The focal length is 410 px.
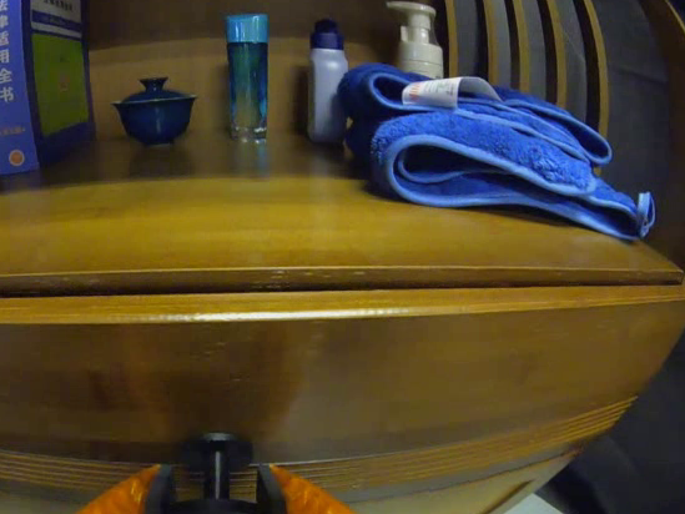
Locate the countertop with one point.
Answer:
(210, 217)

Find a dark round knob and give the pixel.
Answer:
(216, 454)

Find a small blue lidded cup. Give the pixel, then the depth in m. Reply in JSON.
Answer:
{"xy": [155, 111], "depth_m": 0.307}

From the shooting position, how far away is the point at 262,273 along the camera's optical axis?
125 millimetres

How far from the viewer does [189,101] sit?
0.326 metres

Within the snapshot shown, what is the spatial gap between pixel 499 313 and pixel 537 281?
33mm

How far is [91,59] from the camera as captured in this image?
35.8 centimetres

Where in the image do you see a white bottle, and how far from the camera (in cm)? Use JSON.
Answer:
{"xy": [326, 77], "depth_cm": 33.7}

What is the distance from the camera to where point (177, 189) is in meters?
0.198

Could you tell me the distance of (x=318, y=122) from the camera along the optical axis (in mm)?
364

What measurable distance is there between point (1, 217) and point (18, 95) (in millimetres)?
162

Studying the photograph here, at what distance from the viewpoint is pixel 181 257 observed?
0.415ft

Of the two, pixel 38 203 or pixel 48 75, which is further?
pixel 48 75

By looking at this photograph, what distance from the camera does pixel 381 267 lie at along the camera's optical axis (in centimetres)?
13.5

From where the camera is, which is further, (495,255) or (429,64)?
(429,64)

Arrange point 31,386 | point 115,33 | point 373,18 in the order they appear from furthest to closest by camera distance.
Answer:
point 373,18, point 115,33, point 31,386

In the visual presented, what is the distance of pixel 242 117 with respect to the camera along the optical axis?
13.91 inches

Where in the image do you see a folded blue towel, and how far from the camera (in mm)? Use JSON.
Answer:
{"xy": [490, 149], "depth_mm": 194}

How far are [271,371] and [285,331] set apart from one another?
17 mm

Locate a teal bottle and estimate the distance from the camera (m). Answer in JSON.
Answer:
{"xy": [247, 74], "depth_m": 0.330}

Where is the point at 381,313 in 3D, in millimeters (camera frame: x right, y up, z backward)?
(12, -19, -120)

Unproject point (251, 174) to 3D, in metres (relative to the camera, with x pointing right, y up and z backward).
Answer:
(-0.051, 0.057, -0.234)

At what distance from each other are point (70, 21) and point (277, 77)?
241 mm
